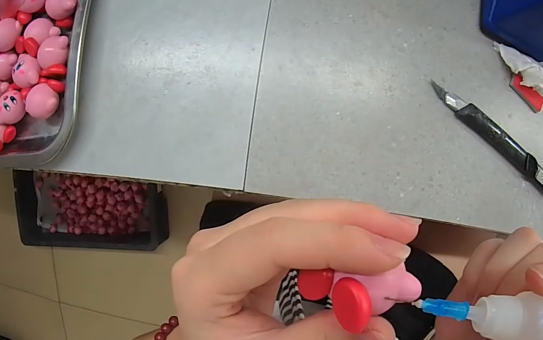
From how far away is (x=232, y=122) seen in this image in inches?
9.13

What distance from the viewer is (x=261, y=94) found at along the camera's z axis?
230mm

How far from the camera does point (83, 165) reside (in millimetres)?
238

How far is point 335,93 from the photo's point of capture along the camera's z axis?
228 mm

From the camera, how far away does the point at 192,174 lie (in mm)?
234

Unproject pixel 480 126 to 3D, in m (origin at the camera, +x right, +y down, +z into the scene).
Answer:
(0.156, -0.039, 0.216)

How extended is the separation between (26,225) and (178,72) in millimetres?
1136

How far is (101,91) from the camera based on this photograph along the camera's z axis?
231mm

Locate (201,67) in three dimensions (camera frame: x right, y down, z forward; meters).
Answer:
(-0.050, -0.075, 0.230)

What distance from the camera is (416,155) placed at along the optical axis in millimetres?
227

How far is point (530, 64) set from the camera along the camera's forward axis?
0.198 m

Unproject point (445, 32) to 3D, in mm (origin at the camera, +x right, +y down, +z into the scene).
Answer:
(133, -113, 220)

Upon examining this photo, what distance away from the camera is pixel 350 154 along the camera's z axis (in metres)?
0.230
